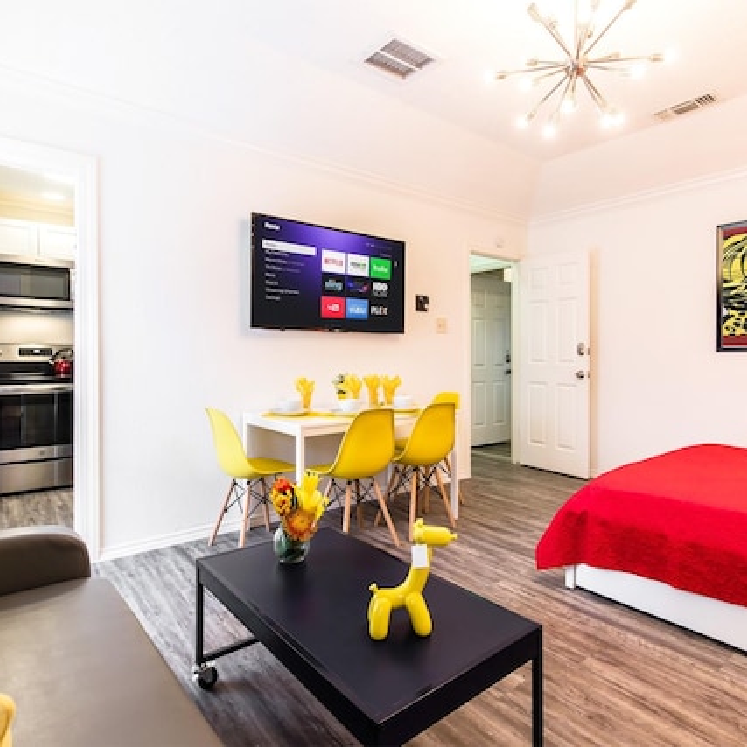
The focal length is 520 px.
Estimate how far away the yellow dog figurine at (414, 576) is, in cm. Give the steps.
Endpoints: (417, 519), (386, 638)
True span ≈ 31.3 cm
Apparent span = √((417 − 386)² + (638 − 519)²) = 123 px
Depth = focal length × true span ÷ apparent span = 520 × 31.3 ÷ 123 = 132.3 cm
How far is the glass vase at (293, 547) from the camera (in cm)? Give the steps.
Endpoints: (282, 527), (282, 564)
True span ≈ 12.5 cm
Apparent span = 564 − 527 = 37 px
Depth = focal length × true span ÷ apparent span = 520 × 12.5 ÷ 37 = 175.7 cm
